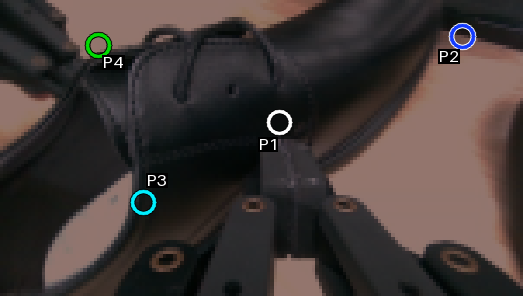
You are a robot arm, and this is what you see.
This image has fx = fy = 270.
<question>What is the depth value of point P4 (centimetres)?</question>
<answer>28.1</answer>
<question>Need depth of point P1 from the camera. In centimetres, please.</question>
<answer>10.6</answer>
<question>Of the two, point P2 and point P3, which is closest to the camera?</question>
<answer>point P3</answer>
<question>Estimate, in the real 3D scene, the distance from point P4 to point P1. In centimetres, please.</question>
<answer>26.8</answer>
